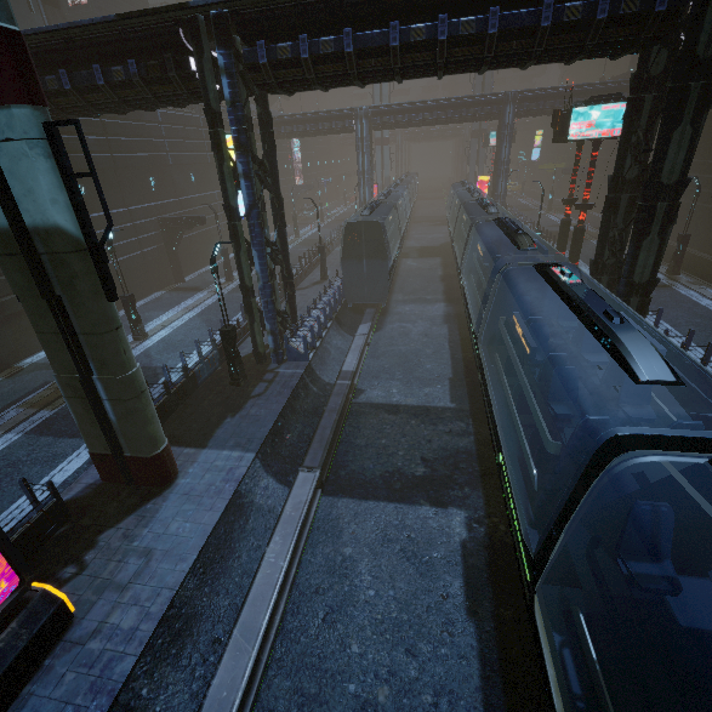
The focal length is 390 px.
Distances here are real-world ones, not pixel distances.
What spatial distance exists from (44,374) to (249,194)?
13027 mm

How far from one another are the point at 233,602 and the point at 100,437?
5507 mm

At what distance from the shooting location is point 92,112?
590 inches

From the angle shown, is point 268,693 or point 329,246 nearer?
point 268,693

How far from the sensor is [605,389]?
829 cm

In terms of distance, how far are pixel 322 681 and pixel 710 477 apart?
748cm

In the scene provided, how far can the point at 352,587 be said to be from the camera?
29.9 ft

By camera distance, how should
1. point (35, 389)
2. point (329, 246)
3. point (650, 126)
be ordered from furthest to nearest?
point (329, 246) → point (35, 389) → point (650, 126)

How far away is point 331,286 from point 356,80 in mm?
12741

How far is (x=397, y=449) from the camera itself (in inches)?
527

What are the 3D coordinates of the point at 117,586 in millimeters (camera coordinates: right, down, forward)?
(-5209, 5022, 8272)

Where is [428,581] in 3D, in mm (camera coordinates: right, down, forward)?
(1717, 5349, 9179)

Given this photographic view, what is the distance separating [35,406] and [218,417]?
7889mm

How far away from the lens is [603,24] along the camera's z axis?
1046 centimetres

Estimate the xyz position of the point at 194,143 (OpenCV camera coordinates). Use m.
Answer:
(-13.68, -17.95, 32.73)

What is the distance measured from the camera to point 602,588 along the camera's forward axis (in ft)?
14.5

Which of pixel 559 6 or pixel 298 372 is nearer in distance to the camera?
pixel 559 6

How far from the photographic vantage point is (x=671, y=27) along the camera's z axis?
10499 mm

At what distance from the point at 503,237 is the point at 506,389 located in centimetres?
1180

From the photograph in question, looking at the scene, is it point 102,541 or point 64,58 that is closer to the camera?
point 102,541

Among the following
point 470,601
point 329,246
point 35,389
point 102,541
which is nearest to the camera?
point 470,601

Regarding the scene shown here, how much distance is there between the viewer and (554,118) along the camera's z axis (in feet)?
67.0

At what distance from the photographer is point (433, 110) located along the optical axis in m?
37.3
